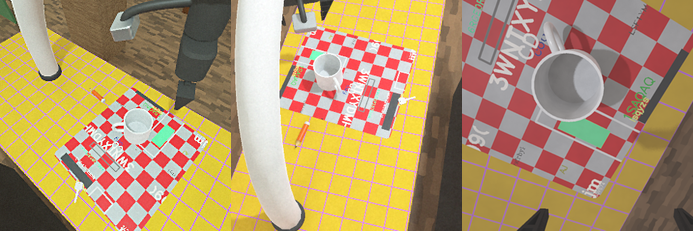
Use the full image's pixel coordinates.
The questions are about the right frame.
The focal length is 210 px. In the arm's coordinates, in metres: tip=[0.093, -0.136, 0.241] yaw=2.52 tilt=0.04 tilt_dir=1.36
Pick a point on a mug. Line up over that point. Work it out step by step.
Mug: pixel (566, 81)
Spot straight below the gripper: (603, 125)
Gap right in the image ≈ -0.056 m
Gap up in the image ≈ 0.074 m
Image right, in the arm's axes = (cos(yaw), sin(yaw)) = (cos(2.52), sin(2.52)) = (-0.813, 0.582)
Image up, in the arm's axes = (-sin(yaw), cos(yaw)) = (-0.582, -0.813)
Move = gap right * image right + gap up * image up = -0.056 * (-0.813, 0.582) + 0.074 * (-0.582, -0.813) = (0.002, -0.093) m
Target = tip + move = (0.093, -0.136) + (0.002, -0.093) = (0.095, -0.229) m
Length of the move = sqrt(0.002^2 + (-0.093)^2) = 0.093 m
Lined up before the move (within 0.02 m)? 0.093 >= 0.02, so no
